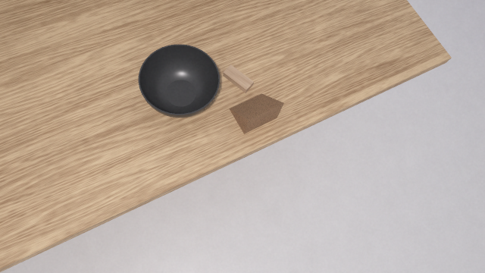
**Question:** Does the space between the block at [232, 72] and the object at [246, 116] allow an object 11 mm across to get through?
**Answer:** yes

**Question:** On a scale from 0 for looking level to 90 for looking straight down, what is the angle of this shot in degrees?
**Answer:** 68

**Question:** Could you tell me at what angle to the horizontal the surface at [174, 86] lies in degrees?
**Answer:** 0

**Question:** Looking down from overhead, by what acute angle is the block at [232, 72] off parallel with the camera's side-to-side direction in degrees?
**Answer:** 39

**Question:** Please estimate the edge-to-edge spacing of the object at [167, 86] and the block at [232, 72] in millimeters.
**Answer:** 40

